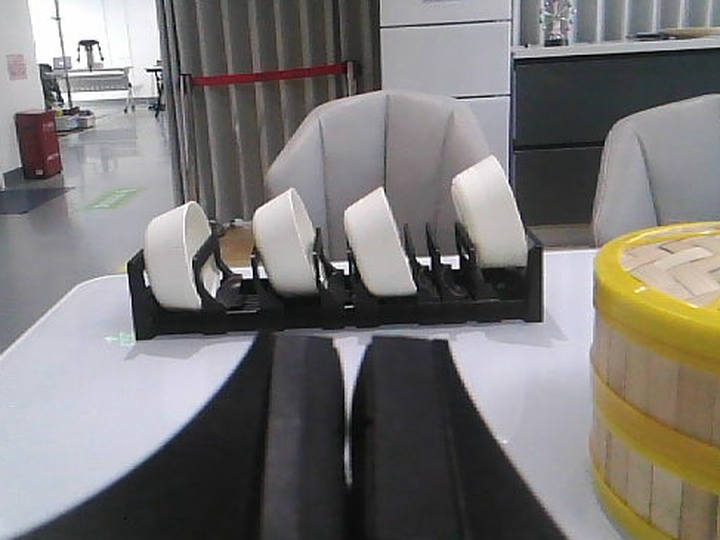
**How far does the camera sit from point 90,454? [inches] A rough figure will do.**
21 inches

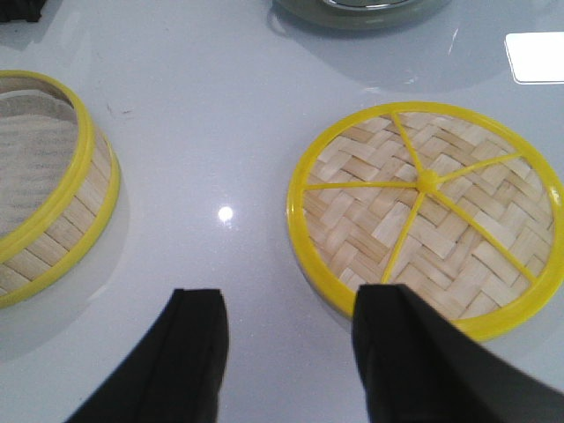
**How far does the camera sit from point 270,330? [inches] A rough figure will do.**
13 inches

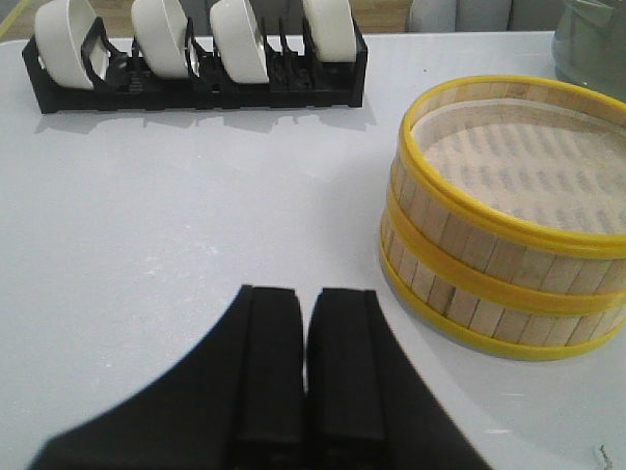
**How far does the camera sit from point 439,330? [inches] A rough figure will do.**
16 inches

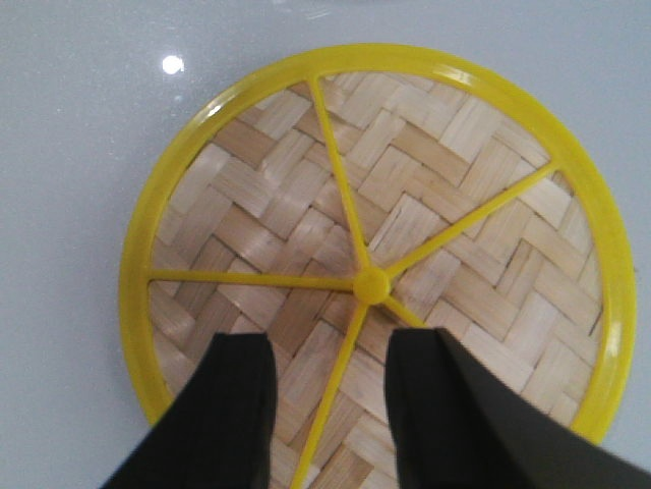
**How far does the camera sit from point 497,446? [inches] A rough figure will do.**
3 inches

